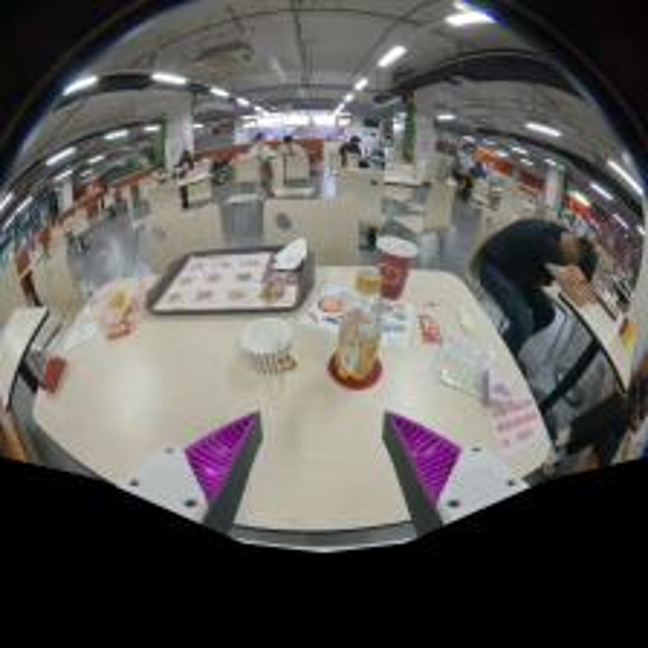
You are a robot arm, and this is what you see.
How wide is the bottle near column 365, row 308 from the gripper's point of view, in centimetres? 4.7 cm
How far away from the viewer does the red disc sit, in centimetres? 41.9 cm
